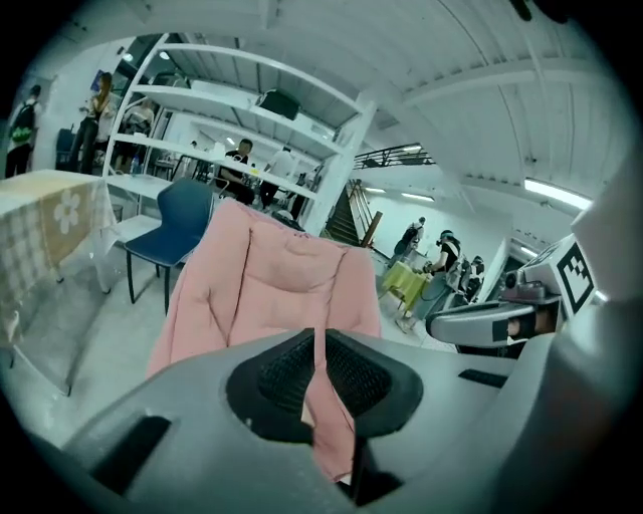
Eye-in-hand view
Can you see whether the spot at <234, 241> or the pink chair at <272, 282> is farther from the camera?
pink chair at <272, 282>
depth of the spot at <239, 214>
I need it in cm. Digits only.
44.1
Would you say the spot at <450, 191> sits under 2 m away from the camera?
No.
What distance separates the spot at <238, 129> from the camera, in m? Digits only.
1.142
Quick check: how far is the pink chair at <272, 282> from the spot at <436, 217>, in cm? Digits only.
451.5
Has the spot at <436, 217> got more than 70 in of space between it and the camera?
Yes.
